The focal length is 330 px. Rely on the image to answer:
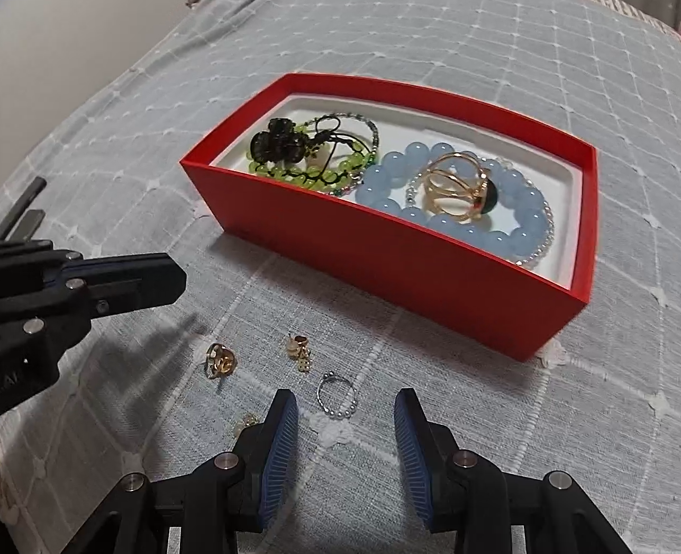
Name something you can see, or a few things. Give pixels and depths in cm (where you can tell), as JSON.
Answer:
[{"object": "silver beaded ring", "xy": [337, 396]}, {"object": "big gold ring", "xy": [457, 190]}, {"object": "red box", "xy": [410, 269], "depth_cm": 11.2}, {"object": "small gold charm", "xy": [294, 352], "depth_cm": 13.5}]

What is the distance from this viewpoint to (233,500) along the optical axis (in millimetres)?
61

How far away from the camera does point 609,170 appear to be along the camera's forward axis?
0.180 meters

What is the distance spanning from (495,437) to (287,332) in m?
0.098

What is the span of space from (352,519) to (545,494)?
7.1 centimetres

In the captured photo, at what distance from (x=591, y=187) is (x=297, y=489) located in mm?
165

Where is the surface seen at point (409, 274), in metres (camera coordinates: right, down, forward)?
(0.025, -0.001, 0.115)

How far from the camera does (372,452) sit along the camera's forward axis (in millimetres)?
108

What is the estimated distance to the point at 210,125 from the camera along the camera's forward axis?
10.50 inches

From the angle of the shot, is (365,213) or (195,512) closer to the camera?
(195,512)

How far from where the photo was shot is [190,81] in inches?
15.07

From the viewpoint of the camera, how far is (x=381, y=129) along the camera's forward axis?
0.498 ft

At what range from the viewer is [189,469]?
0.357ft

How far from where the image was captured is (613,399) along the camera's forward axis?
9.9cm

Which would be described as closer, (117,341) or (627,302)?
(627,302)

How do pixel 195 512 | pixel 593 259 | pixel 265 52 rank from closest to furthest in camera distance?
pixel 195 512 → pixel 593 259 → pixel 265 52

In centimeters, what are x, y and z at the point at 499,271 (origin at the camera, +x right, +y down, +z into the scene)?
(4.6, -0.2, 8.6)

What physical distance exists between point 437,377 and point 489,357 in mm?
24
